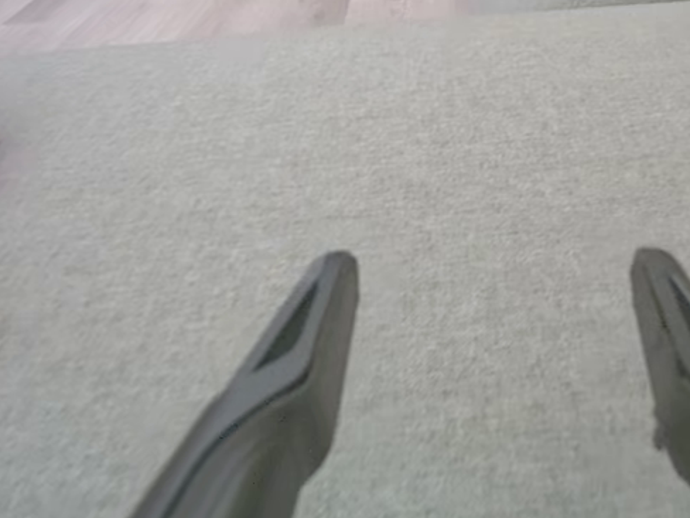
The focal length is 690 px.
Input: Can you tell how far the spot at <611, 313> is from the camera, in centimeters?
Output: Approximately 16.6 centimeters.
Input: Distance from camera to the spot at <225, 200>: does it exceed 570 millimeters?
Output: No.
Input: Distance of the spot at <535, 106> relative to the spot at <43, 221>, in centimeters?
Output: Approximately 17.2 centimeters.
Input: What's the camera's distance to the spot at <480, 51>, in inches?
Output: Approximately 12.0 inches.
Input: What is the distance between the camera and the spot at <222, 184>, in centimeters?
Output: Approximately 24.3 centimeters.
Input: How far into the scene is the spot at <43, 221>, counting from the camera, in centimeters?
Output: Approximately 24.5 centimeters.
